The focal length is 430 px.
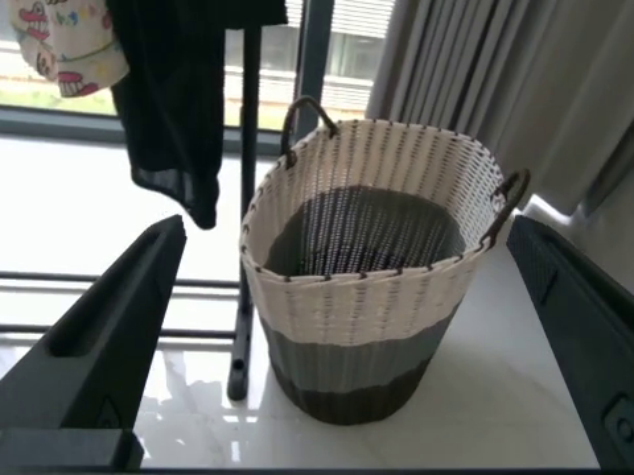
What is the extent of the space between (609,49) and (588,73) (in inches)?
3.60

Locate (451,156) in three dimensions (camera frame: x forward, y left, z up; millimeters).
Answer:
(1055, -329, 200)

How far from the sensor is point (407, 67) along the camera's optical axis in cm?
140.3

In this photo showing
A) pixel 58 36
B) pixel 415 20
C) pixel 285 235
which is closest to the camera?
pixel 58 36

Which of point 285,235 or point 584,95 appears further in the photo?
point 584,95

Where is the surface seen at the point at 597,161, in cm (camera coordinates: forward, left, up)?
(163.8, -107.7, 29.2)

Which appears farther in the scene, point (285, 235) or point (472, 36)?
point (472, 36)

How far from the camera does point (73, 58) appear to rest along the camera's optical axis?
49.4 centimetres

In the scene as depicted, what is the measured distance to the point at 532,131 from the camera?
1594mm

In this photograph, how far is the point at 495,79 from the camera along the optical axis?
1.443 metres

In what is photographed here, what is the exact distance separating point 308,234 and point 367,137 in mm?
276

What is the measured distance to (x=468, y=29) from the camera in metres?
1.369

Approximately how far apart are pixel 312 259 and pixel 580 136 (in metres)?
1.192

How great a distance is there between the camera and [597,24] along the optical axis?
1439mm

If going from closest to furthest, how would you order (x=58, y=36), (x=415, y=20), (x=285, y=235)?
1. (x=58, y=36)
2. (x=285, y=235)
3. (x=415, y=20)

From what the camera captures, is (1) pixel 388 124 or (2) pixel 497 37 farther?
(2) pixel 497 37

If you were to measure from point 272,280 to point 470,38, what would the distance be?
1160 millimetres

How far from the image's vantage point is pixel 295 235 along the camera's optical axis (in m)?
1.014

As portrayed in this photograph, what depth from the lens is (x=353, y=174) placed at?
1054 millimetres

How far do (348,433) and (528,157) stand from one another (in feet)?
4.105

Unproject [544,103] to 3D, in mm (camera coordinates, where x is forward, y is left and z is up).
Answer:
(1547, -825, 486)

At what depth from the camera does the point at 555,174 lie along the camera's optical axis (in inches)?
66.72

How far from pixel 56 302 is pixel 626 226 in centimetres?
190.8
